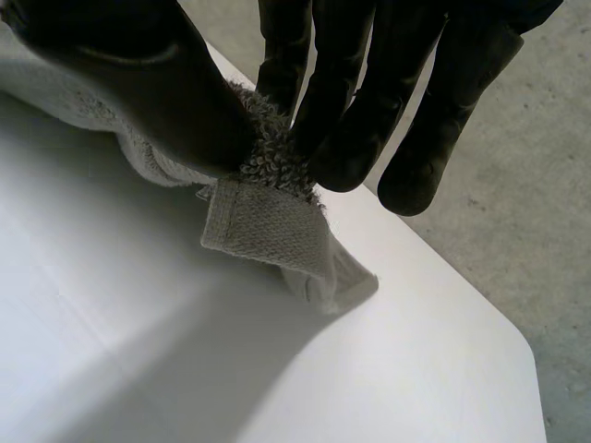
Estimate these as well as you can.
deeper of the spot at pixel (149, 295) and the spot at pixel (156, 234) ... spot at pixel (156, 234)
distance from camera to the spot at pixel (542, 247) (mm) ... 577
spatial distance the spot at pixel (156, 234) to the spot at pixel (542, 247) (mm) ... 581
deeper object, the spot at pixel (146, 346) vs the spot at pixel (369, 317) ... spot at pixel (369, 317)
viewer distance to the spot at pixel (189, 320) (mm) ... 275
